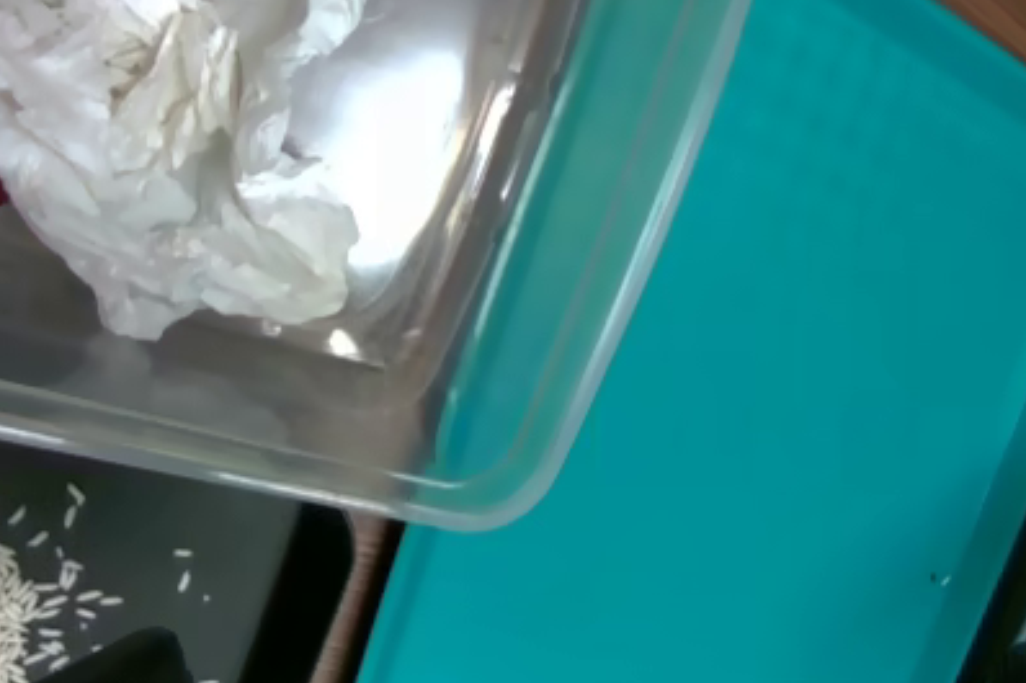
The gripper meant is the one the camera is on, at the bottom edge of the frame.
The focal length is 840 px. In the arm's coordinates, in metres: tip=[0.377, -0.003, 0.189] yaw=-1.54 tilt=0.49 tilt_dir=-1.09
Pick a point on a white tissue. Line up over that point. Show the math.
White tissue: pixel (140, 19)
Where the gripper would land: (327, 345)
Gap right in the picture ≈ -0.041 m
Gap up in the picture ≈ 0.086 m
Picture right, in the arm's axes = (cos(yaw), sin(yaw)) = (cos(-1.54), sin(-1.54)) = (0.031, -1.000)
Picture up, in the arm's axes = (-sin(yaw), cos(yaw)) = (1.000, 0.031)
Move = gap right × picture right + gap up × picture up = -0.041 × (0.031, -1.000) + 0.086 × (1.000, 0.031) = (0.085, 0.044) m
New position = tip + move = (0.377, -0.003) + (0.085, 0.044) = (0.462, 0.041) m
Length of the move = √(0.085² + 0.044²) = 0.096 m
Lined up already (within 0.02 m)? 0.096 ≥ 0.02, so no
